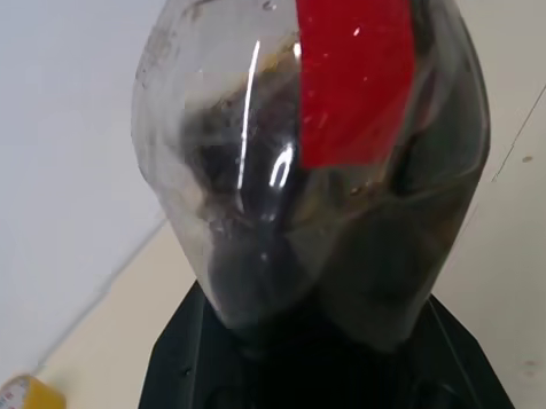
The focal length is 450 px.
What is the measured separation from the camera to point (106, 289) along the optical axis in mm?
523

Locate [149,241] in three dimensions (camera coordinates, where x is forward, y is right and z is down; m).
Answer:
(0.552, -0.152, 0.045)

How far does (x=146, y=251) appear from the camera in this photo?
53.8cm

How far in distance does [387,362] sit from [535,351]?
165mm

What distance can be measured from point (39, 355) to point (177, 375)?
0.510m

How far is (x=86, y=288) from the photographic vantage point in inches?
20.10

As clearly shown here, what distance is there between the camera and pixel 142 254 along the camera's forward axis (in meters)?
0.537

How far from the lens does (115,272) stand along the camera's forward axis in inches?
20.87

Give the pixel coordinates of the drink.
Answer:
[327, 236]

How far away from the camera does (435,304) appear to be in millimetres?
75

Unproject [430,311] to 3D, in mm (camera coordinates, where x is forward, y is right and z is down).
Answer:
(73, 25, 17)

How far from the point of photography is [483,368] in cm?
6.4

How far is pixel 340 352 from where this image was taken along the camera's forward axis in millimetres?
62
